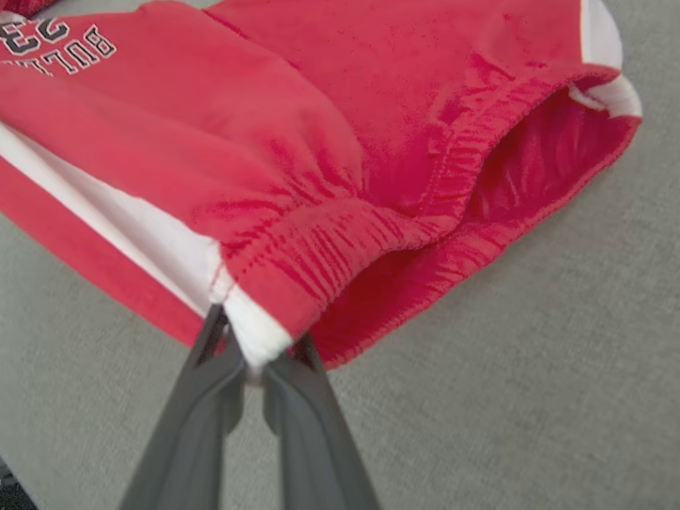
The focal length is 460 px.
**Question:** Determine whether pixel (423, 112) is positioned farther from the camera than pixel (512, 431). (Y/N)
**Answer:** Y.

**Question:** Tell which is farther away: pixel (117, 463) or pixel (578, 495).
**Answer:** Pixel (117, 463).

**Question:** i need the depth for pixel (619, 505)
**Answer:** Approximately 17.3 centimeters.

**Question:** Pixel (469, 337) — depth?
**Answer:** Approximately 19.8 centimeters.

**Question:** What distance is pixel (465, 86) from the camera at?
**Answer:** Approximately 21.3 centimeters.

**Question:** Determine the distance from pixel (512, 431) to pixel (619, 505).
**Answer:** Approximately 3.8 centimeters.

